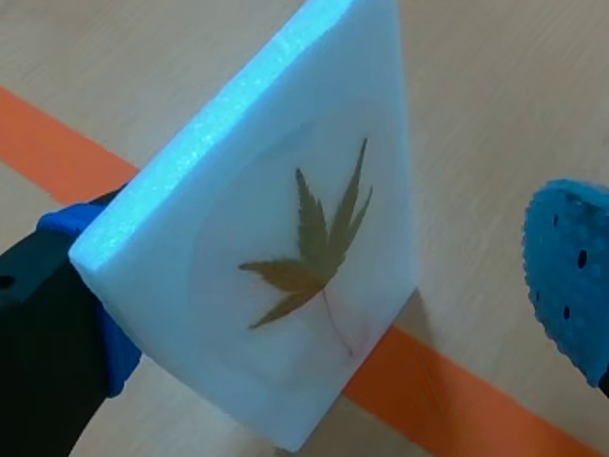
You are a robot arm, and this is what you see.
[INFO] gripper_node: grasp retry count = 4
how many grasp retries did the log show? The log shows 4 grasp retries.
How much farther into the scene does the surface at <316, 361> lie than the surface at <294, 221>? (Unit: cm) A rough figure will do. 3 cm.
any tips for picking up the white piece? Grip it gently by opposite edges and keep the fingers off the decorated face.
What is the distance between the surface at <294, 221> and the surface at <316, 361>, measured point to point? (Unit: cm) A rough figure will do. 4 cm.
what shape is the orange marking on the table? It's a long straight strip running diagonally across the surface.
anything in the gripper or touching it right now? White block, touching the left finger
